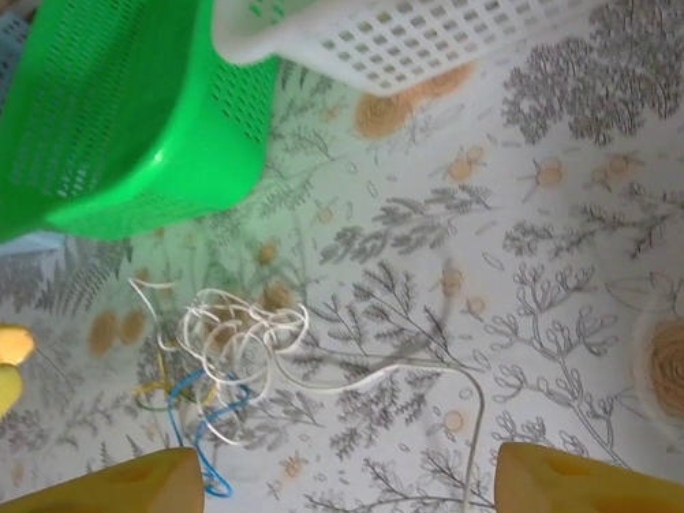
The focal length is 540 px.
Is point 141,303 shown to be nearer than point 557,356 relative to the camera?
No

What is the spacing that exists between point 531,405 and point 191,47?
9.99 inches

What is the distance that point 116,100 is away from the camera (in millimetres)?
522

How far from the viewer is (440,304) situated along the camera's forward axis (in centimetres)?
26.4

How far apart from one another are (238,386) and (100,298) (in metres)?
0.198

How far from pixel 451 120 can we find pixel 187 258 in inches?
8.58

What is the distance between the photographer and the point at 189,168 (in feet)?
1.048

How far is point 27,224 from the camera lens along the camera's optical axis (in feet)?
1.159

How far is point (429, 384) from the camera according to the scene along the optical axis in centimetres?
25.4

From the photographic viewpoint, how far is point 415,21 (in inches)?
9.82

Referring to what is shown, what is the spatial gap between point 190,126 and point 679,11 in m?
0.244

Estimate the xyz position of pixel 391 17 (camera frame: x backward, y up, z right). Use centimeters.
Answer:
(-24.4, 10.9, 2.2)

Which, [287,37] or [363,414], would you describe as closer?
[287,37]

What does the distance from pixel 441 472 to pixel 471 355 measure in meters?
0.054

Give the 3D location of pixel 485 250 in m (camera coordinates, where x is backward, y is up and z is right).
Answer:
(-0.261, 0.003, 0.070)

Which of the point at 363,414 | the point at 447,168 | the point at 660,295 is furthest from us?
the point at 447,168

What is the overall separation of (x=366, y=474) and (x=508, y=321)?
3.96 inches

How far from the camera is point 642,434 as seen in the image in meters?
0.197

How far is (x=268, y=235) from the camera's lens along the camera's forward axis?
0.356 meters

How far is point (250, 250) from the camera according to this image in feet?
1.186

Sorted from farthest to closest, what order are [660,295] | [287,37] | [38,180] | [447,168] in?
[38,180] > [447,168] > [287,37] > [660,295]

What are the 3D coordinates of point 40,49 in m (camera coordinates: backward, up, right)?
(-0.481, 0.186, -0.272)
